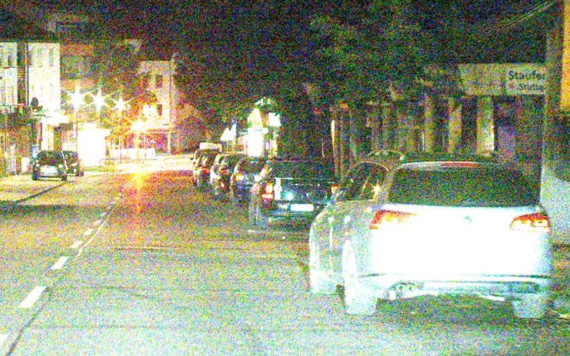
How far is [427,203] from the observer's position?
18.8 m

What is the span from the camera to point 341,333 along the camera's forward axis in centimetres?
1775

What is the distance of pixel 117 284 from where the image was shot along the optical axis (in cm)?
2336

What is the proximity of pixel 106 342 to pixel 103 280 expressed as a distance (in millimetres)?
7625

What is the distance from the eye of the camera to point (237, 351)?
52.8 ft

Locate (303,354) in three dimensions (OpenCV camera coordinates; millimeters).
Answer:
(131, 1278, 15895)

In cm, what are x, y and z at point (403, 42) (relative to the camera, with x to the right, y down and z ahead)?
(231, -264, 4286)

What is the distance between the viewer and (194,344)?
654 inches

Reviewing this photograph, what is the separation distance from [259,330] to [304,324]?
0.84 metres

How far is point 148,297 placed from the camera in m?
21.4

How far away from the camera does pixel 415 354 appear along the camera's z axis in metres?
16.2

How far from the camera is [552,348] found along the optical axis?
16.7 m

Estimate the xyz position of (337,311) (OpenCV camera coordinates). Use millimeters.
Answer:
(477, 1202, 19891)

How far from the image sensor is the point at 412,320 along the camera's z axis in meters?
19.3
